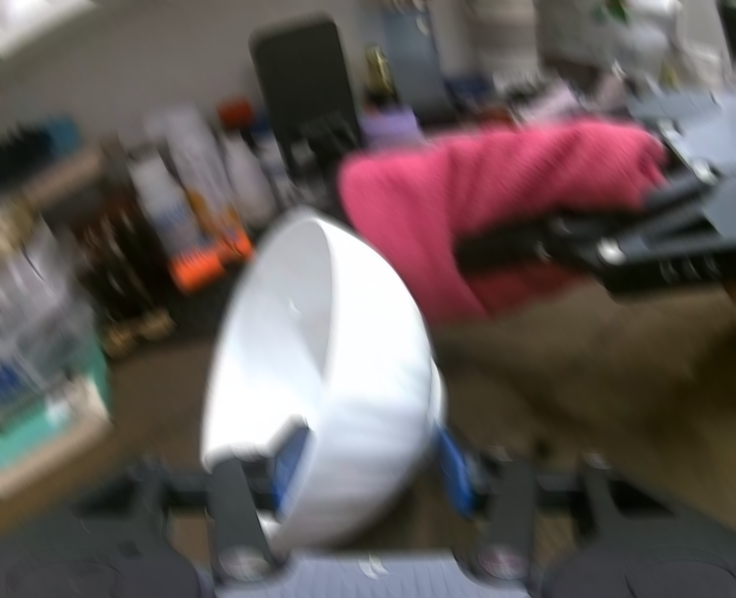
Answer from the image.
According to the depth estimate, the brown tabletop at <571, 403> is 19 cm from the camera.
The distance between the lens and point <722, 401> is 17 cm.
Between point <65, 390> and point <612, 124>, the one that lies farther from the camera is point <65, 390>.
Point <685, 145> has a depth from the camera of 14 cm.
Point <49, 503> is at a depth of 19 cm.
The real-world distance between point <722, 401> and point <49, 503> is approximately 38 cm.
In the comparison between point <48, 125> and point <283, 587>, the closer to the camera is point <283, 587>.
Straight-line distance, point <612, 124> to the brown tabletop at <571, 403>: 13 cm.
